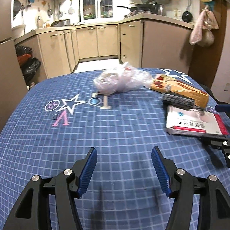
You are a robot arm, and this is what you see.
[INFO] sensor-to-surface at (127, 75) distance: 237 millimetres
[INFO] the surface at (27, 81) depth from viewpoint: 699 millimetres
[INFO] the counter located at (29, 144) range from camera: 170 millimetres
[INFO] the surface at (84, 131) depth from viewpoint: 189 millimetres
[INFO] depth of the surface at (61, 89): 302 millimetres
[INFO] the surface at (159, 43) range from camera: 761 millimetres
[INFO] the counter located at (29, 144) distance from the surface at (157, 128): 234 millimetres
[INFO] the surface at (157, 128) depth (from camera): 186 millimetres
